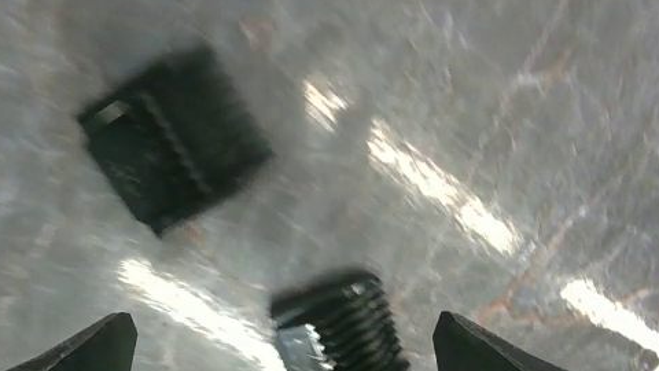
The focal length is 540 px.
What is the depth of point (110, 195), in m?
0.19
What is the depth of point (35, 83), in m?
0.17
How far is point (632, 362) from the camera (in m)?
0.22
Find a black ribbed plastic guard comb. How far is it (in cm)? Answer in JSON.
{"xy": [338, 345], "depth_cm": 19.7}
